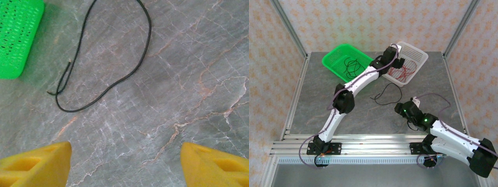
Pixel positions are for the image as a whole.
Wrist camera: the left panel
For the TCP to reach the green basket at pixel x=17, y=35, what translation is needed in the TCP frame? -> 220 millimetres to the left, 43 millimetres up and 255 millimetres forward
